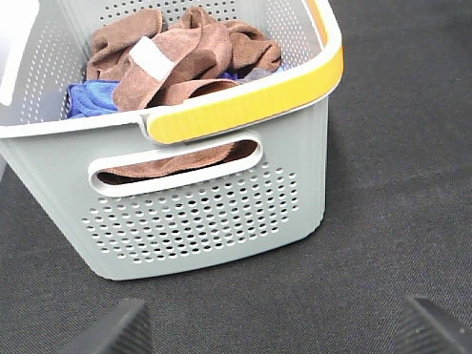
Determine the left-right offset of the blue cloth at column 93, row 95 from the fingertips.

Around 18.0 centimeters to the left.

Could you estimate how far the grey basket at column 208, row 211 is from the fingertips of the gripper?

About 26.8 centimeters from the grey basket at column 208, row 211.

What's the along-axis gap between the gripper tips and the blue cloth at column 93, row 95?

Still 40.5 centimeters.

